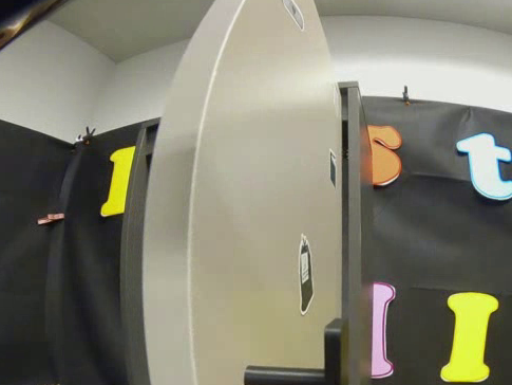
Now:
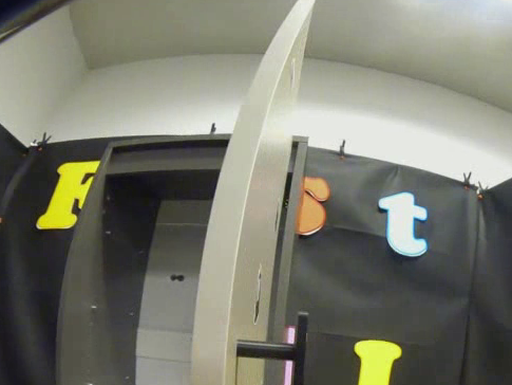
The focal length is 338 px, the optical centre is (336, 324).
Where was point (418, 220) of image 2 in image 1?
[503, 161]
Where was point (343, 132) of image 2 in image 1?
[403, 79]
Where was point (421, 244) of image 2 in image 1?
[510, 187]
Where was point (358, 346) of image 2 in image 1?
[451, 300]
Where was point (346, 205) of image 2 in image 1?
[422, 151]
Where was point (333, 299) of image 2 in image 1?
[420, 251]
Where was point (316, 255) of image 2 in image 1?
[396, 205]
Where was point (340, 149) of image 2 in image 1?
[403, 95]
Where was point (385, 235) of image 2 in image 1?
[469, 179]
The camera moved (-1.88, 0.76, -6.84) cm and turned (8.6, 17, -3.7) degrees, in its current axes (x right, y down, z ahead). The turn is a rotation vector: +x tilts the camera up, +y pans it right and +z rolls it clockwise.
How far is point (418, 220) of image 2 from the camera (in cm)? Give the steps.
In image 1: (503, 161)
Lens distortion: too large to triangulate
Depth ≈ 107.8 cm
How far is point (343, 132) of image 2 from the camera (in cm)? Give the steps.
In image 1: (403, 79)
Lens distortion: too large to triangulate
Depth ≈ 112.2 cm
